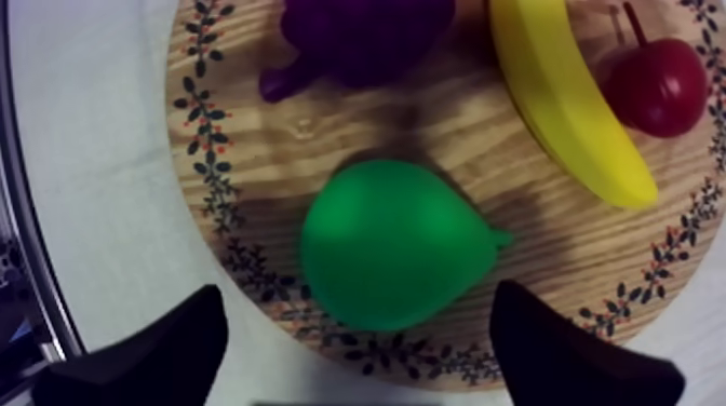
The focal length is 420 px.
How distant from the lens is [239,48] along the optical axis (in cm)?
17.5

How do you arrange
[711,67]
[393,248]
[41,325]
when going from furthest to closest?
[41,325]
[711,67]
[393,248]

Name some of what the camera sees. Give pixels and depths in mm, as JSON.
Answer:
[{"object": "pear", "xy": [389, 243], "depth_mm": 139}, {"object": "board", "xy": [260, 140], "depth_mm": 182}]

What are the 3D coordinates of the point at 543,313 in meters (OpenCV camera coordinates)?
(0.041, 0.027, 0.095)

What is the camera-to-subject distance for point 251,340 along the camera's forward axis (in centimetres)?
20.5

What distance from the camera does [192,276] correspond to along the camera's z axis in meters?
0.202

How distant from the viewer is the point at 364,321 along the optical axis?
0.149 m

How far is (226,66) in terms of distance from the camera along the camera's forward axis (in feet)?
0.578

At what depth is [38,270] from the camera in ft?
0.710

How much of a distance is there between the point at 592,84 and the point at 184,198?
0.185 m

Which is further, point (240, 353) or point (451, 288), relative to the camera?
point (240, 353)

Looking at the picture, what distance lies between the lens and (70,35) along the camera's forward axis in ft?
0.605

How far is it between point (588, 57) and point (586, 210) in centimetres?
7.3

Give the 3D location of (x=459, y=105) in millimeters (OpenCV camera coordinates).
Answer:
(37, -44, 179)

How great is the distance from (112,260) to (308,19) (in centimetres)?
17.4

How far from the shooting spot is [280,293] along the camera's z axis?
187mm

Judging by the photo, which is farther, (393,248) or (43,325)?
(43,325)

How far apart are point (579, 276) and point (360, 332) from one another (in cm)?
10.8
